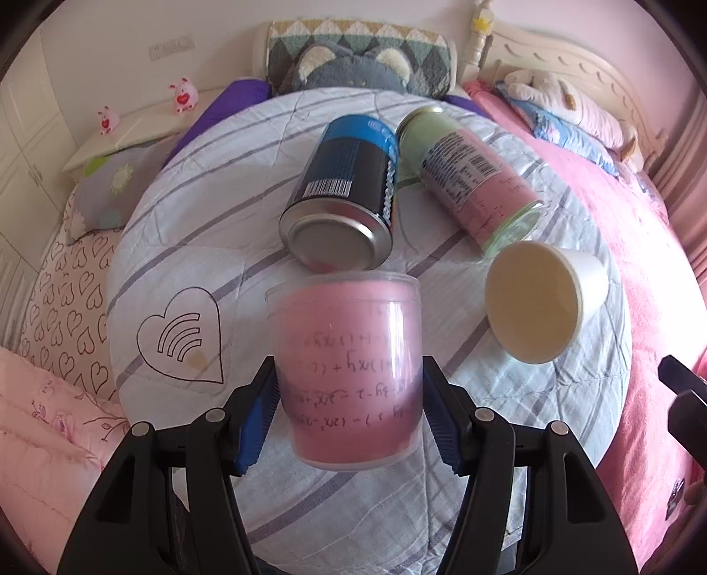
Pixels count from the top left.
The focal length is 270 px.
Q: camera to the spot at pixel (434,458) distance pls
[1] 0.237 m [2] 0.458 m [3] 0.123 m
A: 3
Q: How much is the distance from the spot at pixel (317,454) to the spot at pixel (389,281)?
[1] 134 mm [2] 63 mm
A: 2
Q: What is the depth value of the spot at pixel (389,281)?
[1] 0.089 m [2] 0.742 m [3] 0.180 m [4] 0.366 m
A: 1
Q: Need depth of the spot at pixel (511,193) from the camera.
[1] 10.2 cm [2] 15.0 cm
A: 2
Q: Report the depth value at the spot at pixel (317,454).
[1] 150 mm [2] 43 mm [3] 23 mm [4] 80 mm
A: 4
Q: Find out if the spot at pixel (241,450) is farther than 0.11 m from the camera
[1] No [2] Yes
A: 1
